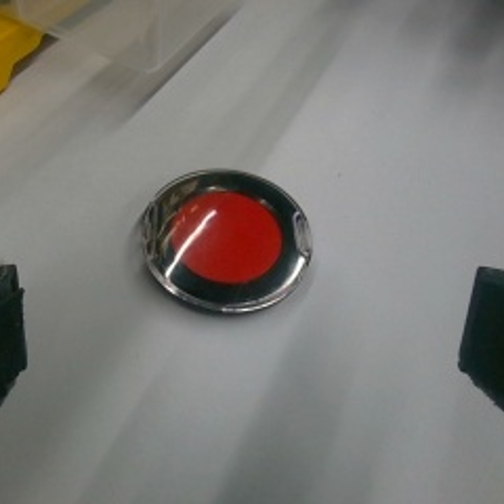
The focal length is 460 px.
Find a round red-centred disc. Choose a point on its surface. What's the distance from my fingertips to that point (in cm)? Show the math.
Where the fingertips would meet: pixel (243, 278), depth ≈ 11.2 cm
Round red-centred disc: pixel (225, 227), depth ≈ 16.8 cm
Ahead = object depth − fingertip depth = 16.8 − 11.2 = 5.6 cm
Right of the fingertips ≈ -0.1 cm
Down from the fingertips ≈ -1.5 cm
Straight-line distance = √(ahead² + right² + down²) = √(5.6² + (-0.1)² + (-1.5)²) = 5.8 cm
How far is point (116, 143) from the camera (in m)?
0.200
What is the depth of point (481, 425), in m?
0.139
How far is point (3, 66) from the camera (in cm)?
20.3
